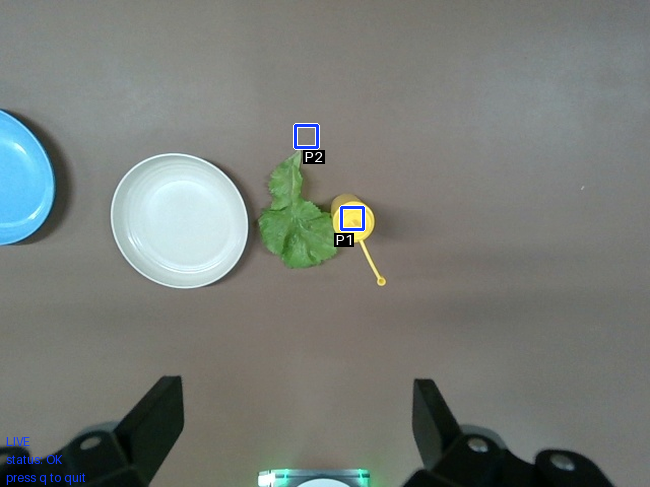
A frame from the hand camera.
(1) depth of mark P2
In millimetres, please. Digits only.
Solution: 566
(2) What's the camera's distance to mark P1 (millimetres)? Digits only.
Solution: 446
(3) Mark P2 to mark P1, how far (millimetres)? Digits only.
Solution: 185
